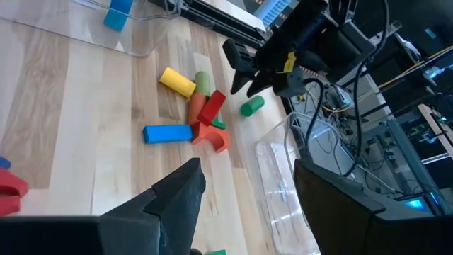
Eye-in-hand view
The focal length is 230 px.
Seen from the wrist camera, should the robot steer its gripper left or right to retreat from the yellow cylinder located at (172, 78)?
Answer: right
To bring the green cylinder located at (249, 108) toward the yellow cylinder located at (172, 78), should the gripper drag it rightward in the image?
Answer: no
